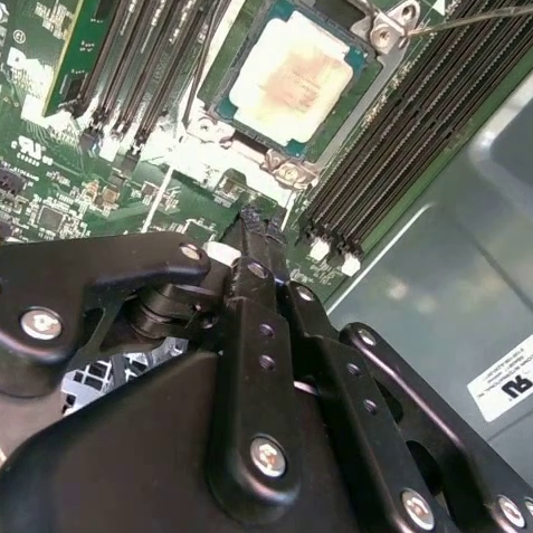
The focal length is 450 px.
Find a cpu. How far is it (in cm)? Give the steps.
Location: (297, 78)
Edges: (249, 54), (333, 107)
Apparent size = sqrt((333 - 249)^2 + (107 - 54)^2) = 99 px
True size: about 4.4 cm
Depth = focal length * true size / apparent size = 450 * 4.4 / 99 = 20.0 cm
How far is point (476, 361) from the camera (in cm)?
16.1
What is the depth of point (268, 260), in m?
0.140
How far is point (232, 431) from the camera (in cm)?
6.4
